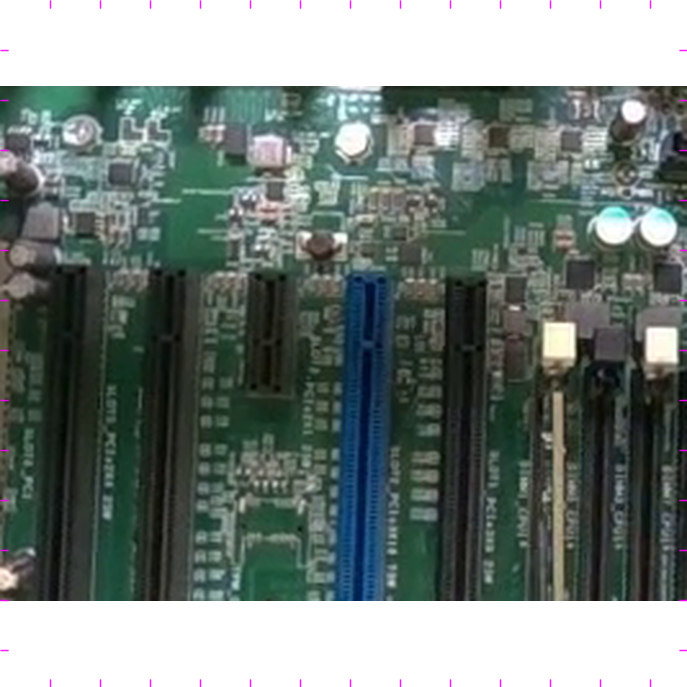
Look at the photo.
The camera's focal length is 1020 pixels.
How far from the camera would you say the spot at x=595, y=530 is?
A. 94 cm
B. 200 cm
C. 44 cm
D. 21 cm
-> D
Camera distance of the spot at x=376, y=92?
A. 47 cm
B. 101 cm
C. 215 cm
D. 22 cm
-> D
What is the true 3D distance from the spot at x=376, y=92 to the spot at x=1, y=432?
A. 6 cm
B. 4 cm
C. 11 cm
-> C
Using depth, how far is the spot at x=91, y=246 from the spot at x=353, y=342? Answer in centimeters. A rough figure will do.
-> 6 cm
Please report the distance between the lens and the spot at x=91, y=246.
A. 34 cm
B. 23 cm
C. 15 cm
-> B
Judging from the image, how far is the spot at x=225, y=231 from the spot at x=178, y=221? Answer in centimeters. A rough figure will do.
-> 1 cm
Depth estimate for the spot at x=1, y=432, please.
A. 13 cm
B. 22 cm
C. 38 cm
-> B
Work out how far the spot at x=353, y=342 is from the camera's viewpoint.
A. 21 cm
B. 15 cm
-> A
